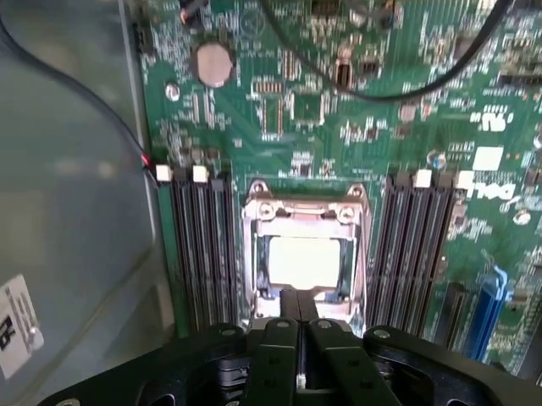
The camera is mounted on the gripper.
Looking at this photo, what's the depth of the cpu at <304, 260>, in mm?
204 mm
Ranking the point at <481, 83> and the point at <80, 258> by distance from the camera, which comes out farther?
the point at <481, 83>
Distance of the green motherboard at <321, 110> relative to the point at <327, 40>, in mm?
34 mm
Nearer to camera: the white Dell logo at <495, 192>, or the point at <41, 270>?
the point at <41, 270>
I'm wondering how far the point at <83, 165> is from the point at <481, 83>. I need it in mm.
190 mm
Judge whether the green motherboard at <321, 110> lies more than 300 mm away from the camera.
no
